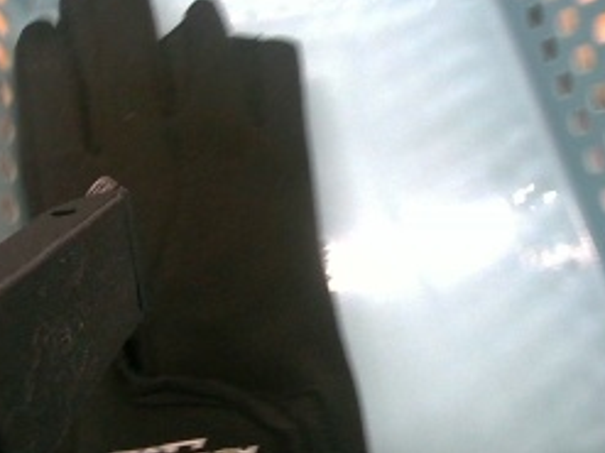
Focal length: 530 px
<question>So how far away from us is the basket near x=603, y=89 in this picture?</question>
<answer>15.8 centimetres</answer>
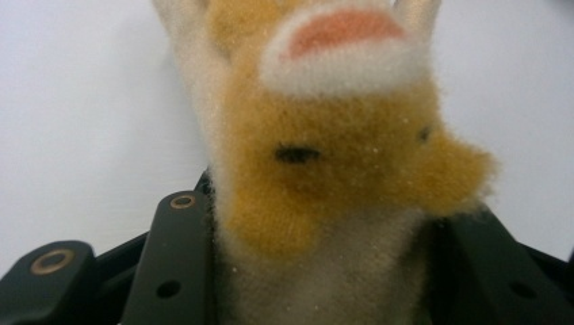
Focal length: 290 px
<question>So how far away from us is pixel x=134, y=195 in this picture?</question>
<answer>12.5 centimetres</answer>
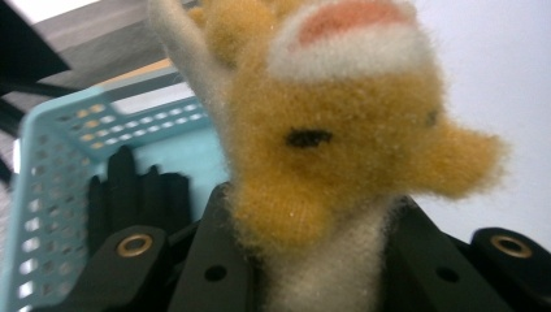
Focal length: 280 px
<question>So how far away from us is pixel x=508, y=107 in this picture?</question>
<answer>29.6 centimetres</answer>
